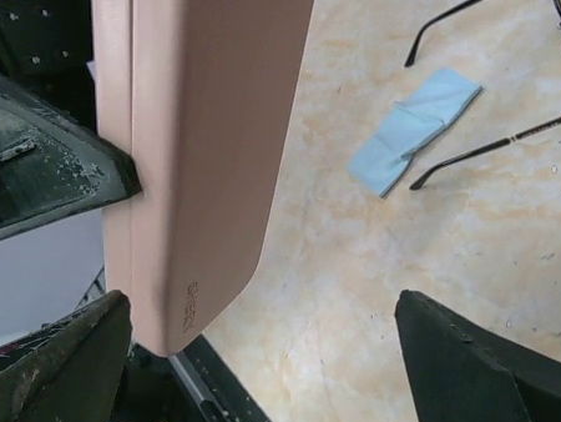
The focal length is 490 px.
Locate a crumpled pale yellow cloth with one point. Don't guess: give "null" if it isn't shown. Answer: null
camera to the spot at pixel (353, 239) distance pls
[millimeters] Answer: 452
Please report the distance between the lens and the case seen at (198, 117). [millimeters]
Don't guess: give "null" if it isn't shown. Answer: 133
